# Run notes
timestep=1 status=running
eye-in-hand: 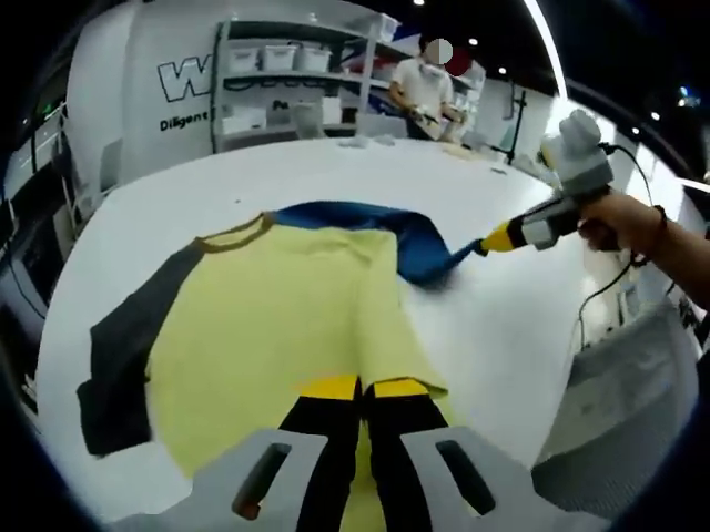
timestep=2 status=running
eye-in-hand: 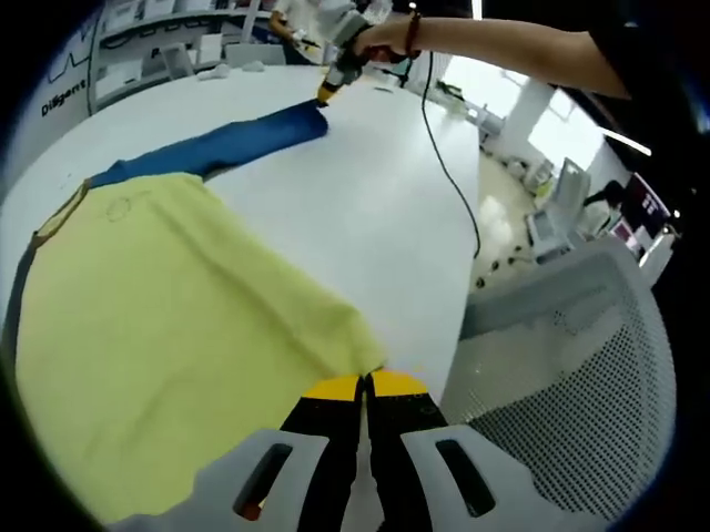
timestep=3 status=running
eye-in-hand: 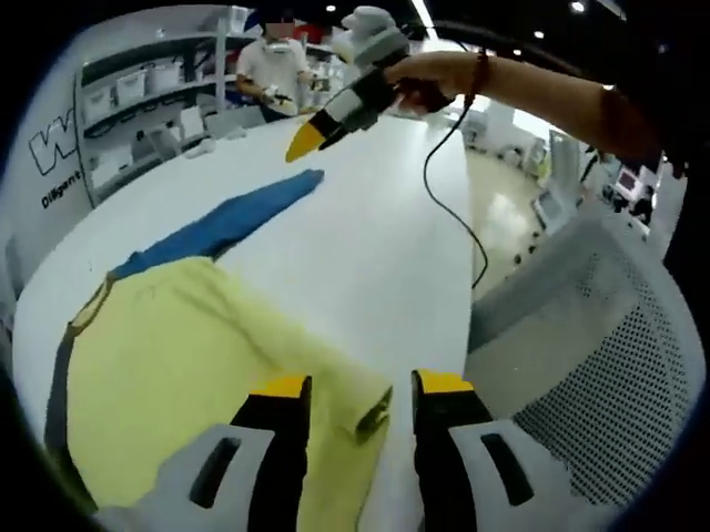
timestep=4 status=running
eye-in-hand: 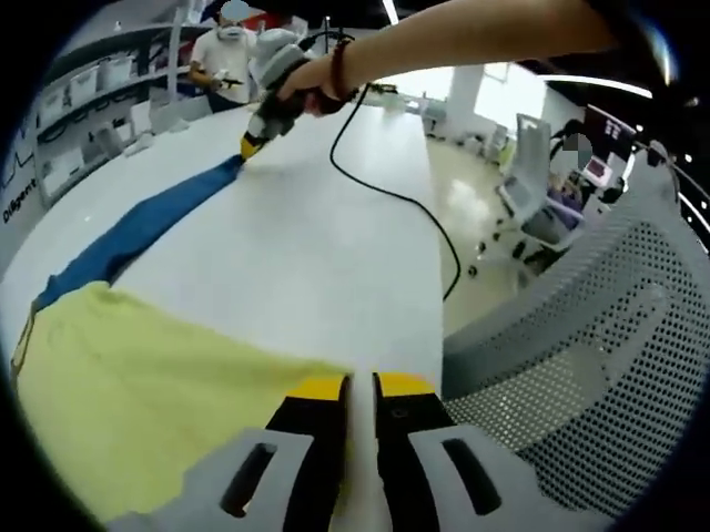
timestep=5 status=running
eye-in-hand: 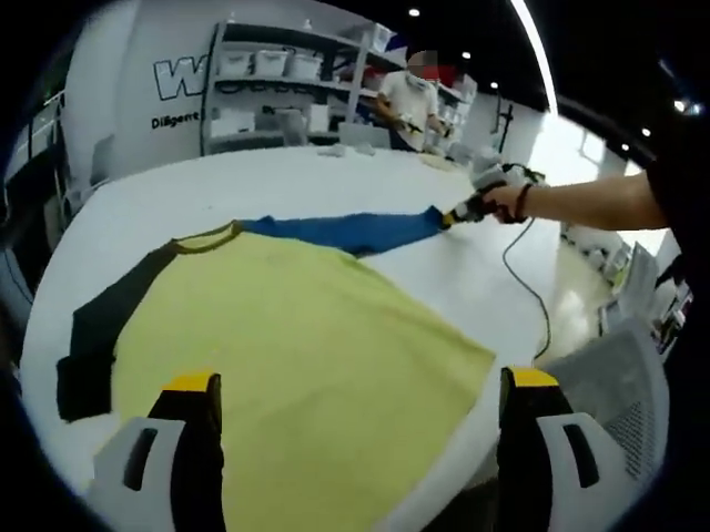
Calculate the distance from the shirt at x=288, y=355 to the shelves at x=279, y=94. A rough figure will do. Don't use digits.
two hundred ninety-four centimetres
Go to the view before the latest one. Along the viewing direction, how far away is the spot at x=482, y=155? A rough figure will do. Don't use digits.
four hundred twenty-one centimetres
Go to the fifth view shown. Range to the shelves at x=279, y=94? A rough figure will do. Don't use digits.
two hundred ten centimetres
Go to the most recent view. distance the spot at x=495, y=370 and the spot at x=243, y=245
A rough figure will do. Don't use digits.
thirty-eight centimetres
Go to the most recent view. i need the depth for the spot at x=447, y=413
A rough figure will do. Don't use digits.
eighteen centimetres
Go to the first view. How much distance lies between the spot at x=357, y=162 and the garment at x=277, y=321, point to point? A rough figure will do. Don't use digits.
sixty-three centimetres
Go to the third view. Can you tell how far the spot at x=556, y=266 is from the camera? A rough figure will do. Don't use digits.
fourteen centimetres
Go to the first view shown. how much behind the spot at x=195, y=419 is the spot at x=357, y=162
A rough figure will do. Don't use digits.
fifty-nine centimetres
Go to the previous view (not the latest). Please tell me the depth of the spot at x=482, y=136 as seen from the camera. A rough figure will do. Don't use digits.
four hundred eight centimetres
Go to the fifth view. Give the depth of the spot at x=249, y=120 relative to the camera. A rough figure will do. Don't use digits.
one hundred seventy-nine centimetres
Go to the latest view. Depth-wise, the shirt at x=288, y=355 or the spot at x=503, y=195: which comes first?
the shirt at x=288, y=355
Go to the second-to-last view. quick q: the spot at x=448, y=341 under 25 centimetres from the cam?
yes
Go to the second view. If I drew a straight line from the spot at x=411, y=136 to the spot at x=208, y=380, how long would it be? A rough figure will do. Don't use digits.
fifty-eight centimetres
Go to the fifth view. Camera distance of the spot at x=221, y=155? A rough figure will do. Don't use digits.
seventy-nine centimetres
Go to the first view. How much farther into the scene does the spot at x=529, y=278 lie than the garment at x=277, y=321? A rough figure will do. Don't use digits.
eleven centimetres
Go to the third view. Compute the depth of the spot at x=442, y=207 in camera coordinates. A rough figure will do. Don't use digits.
thirty-nine centimetres
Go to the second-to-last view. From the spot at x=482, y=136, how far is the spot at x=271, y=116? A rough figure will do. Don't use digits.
five hundred forty-one centimetres
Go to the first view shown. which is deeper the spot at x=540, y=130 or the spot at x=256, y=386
the spot at x=540, y=130
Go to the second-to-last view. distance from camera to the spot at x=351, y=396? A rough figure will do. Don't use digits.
twelve centimetres
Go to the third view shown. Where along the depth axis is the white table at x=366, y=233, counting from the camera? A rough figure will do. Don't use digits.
thirty-one centimetres
